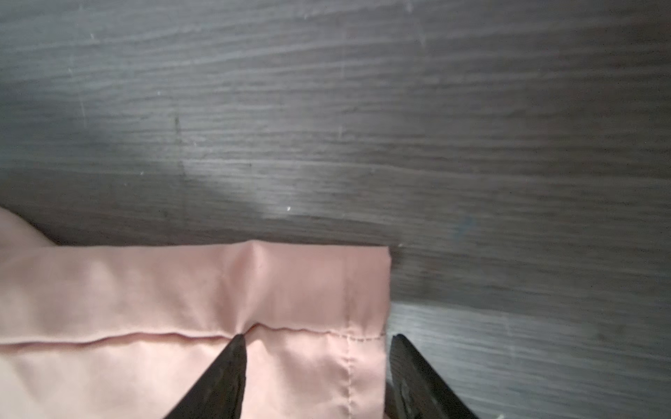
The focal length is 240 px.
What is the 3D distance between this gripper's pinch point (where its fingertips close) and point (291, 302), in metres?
0.02

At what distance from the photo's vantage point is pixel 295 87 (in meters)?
0.10

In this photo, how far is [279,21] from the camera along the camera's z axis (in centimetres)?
9.7

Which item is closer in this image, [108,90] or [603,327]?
[603,327]

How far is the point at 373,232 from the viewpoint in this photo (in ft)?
0.35

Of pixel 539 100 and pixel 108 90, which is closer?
pixel 539 100

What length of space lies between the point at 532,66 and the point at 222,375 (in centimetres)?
13.8

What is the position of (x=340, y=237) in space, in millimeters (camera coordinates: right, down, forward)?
(7, 12, 111)

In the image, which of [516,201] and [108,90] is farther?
[108,90]

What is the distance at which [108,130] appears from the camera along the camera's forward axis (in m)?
0.13

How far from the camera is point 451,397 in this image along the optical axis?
0.205 feet

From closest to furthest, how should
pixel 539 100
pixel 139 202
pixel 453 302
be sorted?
pixel 539 100 → pixel 453 302 → pixel 139 202

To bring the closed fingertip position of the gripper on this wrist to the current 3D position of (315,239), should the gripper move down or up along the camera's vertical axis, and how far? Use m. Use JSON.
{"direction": "up", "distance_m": 0.037}

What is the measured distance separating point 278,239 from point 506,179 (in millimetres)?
100

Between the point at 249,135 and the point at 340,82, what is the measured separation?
0.152 feet

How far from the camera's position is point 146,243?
13.8cm

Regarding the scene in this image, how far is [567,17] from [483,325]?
11.0 cm

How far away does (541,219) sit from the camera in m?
0.09

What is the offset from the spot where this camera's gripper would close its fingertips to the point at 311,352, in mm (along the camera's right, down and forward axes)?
(-5, 11, 14)

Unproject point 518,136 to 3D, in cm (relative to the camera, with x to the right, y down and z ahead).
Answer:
(7.1, -2.5, 8.6)

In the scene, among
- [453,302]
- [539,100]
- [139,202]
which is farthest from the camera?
[139,202]

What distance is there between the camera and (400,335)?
0.295 ft

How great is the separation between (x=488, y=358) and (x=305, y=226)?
0.10 meters

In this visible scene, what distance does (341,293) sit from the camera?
0.10m

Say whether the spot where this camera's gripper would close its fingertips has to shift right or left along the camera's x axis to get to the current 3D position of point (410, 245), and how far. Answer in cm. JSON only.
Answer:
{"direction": "right", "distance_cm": 3.9}

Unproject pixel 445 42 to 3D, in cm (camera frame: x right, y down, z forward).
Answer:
(4.4, -5.7, 8.5)

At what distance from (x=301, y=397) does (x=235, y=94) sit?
0.443ft
